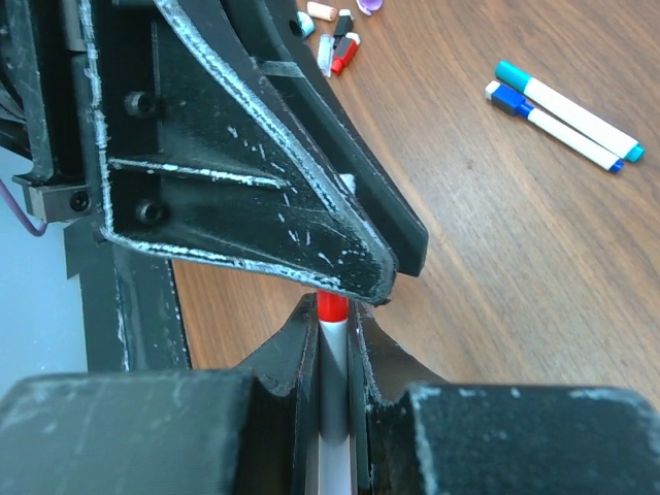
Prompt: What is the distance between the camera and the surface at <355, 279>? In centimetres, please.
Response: 9.6 cm

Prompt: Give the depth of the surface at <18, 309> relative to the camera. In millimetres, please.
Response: 448 mm

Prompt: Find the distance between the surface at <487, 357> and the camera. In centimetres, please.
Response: 26.7 cm

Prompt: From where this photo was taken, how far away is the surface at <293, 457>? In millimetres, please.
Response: 59 mm

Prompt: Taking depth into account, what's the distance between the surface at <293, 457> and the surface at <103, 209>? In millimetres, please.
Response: 87 mm

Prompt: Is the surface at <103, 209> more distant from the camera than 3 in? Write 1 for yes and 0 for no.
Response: 1

